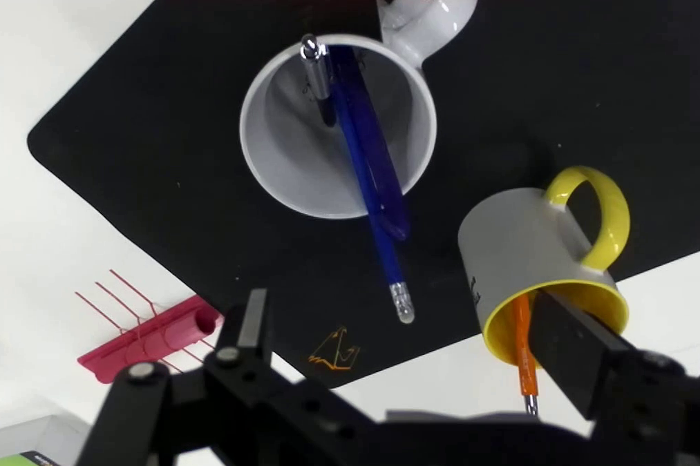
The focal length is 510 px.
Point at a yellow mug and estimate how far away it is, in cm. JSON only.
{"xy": [524, 251], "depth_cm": 29.3}
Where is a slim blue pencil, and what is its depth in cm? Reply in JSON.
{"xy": [372, 201], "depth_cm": 22.2}
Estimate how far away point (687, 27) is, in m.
0.278
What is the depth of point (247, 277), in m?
0.426
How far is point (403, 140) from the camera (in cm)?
24.2
